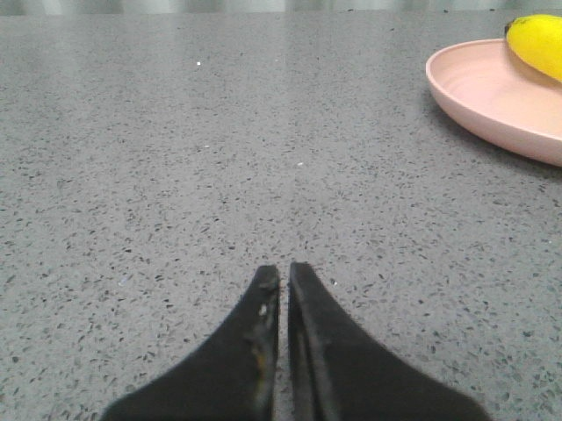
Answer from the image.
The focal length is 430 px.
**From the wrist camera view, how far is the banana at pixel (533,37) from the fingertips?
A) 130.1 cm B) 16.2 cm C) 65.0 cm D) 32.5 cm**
D)

